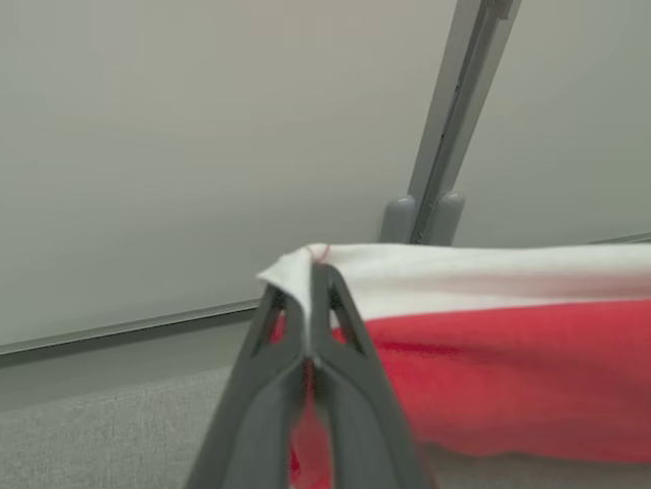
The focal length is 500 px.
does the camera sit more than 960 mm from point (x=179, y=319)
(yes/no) No.
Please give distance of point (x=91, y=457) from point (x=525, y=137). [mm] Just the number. 586
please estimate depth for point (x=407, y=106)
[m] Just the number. 0.552
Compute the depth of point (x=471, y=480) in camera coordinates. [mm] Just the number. 279
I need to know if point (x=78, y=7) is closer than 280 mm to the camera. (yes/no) No.
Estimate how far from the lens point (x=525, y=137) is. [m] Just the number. 0.637
